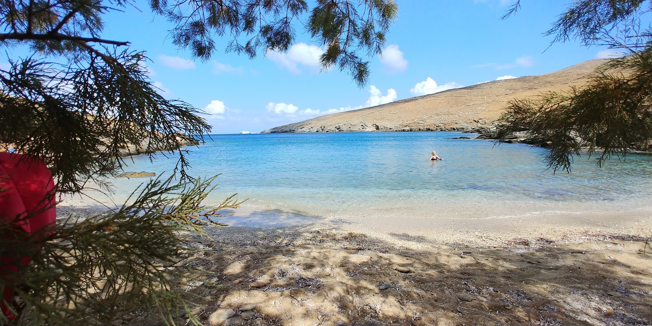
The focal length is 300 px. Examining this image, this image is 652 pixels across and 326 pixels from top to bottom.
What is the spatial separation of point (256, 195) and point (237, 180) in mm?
3189

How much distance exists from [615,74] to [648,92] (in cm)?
43

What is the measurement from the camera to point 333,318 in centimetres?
223

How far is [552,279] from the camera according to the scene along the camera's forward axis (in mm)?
2988

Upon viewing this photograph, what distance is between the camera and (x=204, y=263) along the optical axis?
3.37 m

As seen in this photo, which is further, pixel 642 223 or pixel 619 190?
pixel 619 190

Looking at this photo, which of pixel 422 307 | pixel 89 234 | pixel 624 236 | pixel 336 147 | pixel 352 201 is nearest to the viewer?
pixel 89 234

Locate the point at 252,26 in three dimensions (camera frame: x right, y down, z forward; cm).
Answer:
(-110, -205, 455)

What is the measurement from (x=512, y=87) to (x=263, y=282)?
283ft

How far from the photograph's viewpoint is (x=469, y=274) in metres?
3.19

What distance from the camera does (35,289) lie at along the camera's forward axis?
972mm

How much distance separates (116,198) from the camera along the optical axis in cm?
912

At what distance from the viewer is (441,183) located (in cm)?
1079

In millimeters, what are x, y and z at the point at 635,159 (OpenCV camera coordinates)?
(15755, -177, 15438)

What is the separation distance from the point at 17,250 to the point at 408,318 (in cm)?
222

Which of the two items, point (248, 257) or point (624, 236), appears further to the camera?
point (624, 236)

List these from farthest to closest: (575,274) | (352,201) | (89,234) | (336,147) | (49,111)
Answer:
(336,147) → (352,201) → (575,274) → (49,111) → (89,234)

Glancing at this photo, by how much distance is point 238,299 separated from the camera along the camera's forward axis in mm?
2479

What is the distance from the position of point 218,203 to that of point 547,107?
817 cm

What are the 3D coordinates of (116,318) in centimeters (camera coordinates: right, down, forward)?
(-144, 106, 208)

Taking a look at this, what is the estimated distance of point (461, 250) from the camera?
14.3 feet

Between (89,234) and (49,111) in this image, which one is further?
(49,111)

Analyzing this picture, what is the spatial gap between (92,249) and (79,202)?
987 cm
